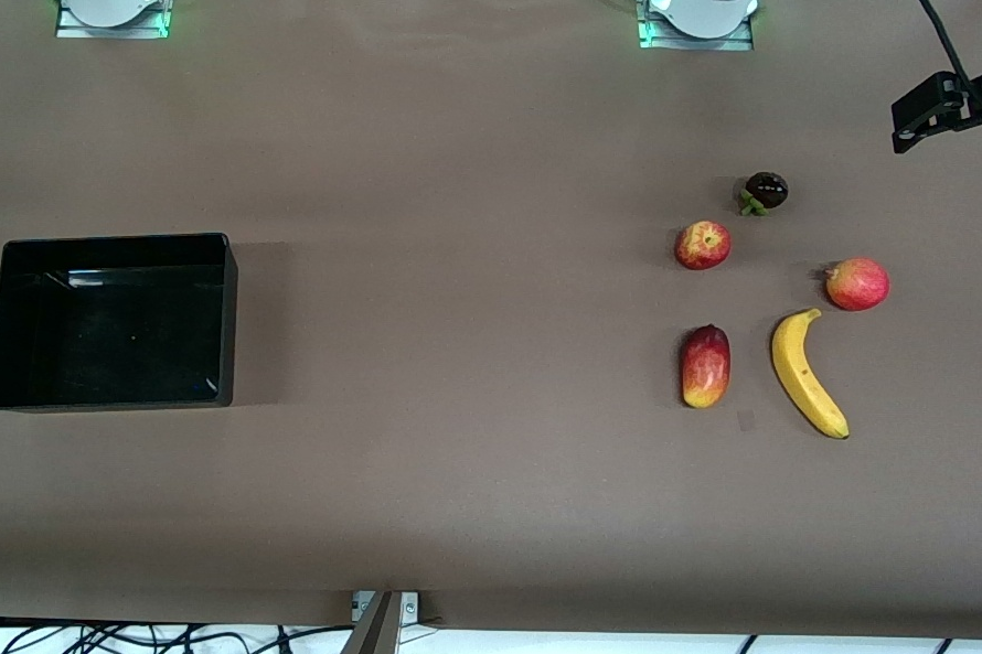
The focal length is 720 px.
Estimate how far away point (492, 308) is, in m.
1.100
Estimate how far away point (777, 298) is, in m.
1.104
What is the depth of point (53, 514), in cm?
100.2
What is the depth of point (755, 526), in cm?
100.0
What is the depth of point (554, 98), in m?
1.220
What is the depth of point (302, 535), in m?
0.996
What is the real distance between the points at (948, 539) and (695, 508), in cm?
34.5
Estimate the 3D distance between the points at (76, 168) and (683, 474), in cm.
104.9
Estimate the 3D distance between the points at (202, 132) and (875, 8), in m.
1.200
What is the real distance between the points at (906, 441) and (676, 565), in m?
0.389
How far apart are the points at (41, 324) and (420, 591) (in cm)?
67.8
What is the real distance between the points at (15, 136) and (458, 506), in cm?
93.0
